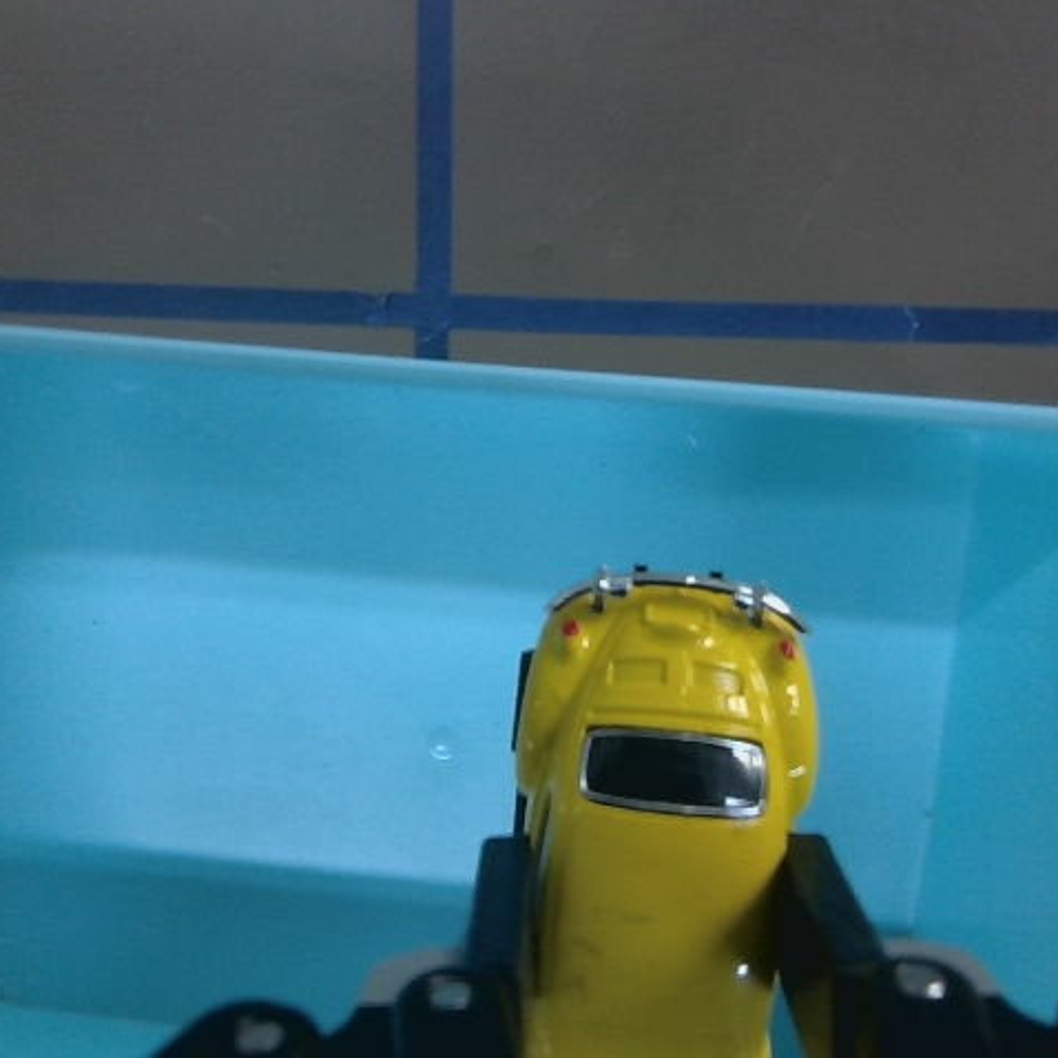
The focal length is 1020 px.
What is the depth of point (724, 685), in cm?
14.7
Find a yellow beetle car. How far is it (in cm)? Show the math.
Position in the image: (667, 709)
Edges: (521, 813), (797, 813)
Size in the image = 797 - 521 = 276 px
Actual size ≈ 4.2 cm
Distance = focal length * actual size / size in the image = 1020 * 4.2 / 276 = 15.5 cm
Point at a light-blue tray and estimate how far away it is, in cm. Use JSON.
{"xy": [204, 603], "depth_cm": 31.1}
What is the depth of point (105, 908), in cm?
33.1
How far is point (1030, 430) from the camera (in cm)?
20.2
